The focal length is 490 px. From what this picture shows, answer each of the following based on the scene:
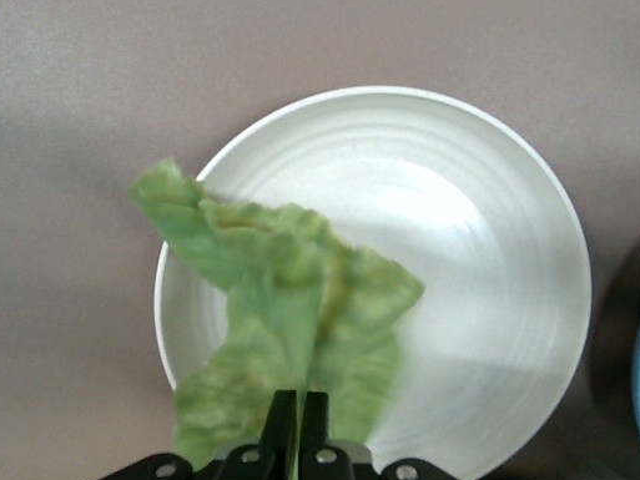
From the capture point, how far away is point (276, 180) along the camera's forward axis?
217 millimetres

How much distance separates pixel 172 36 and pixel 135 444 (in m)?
0.20

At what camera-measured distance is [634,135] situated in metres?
0.23

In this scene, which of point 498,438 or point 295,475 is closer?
point 295,475

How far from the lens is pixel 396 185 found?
22.3cm

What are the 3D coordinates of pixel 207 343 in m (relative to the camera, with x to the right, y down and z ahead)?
(-0.052, 0.048, 0.225)

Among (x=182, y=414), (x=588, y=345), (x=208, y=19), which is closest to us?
(x=182, y=414)

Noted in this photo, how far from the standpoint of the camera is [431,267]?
23.0 centimetres

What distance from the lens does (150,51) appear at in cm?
21.8

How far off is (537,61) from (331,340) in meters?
0.16

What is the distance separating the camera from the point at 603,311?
24.4cm

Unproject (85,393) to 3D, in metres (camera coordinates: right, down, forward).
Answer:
(-0.119, 0.078, 0.245)

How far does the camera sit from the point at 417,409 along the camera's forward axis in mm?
241

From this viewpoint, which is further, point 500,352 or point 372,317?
point 500,352

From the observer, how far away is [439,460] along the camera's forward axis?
0.24 m

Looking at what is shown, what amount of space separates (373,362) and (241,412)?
6.2 cm

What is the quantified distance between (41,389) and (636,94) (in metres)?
0.33
